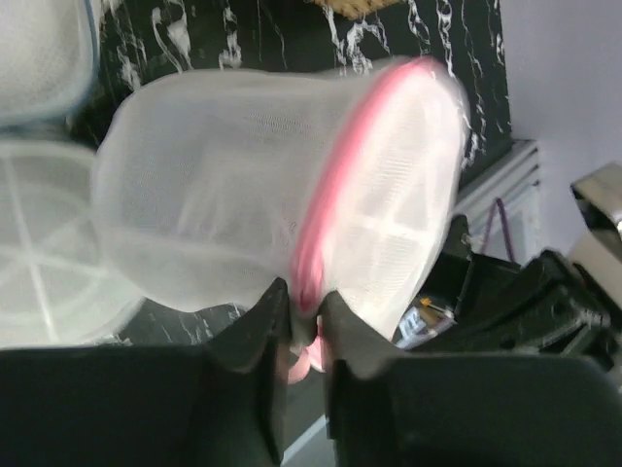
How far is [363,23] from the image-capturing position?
0.372 meters

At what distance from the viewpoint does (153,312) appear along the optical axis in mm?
312

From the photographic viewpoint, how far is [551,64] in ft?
1.727

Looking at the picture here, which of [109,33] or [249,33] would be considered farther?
[249,33]

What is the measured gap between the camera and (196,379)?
0.038m

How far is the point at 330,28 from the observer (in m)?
0.352

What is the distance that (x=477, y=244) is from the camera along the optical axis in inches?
22.50

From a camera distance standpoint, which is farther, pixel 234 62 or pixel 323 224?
pixel 234 62

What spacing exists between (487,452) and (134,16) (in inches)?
12.56

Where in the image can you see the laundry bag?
(244, 195)

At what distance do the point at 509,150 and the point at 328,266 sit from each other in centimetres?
58.5

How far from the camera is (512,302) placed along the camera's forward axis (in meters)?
0.219

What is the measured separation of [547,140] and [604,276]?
0.484 meters

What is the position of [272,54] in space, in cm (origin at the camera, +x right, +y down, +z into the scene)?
(-3.4, -15.7, 32.5)

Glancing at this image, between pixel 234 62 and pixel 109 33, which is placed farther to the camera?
pixel 234 62

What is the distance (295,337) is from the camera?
124 mm

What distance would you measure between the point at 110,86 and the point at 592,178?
11.88 inches

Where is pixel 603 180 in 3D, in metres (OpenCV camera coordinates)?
(0.145, -0.028, 0.187)
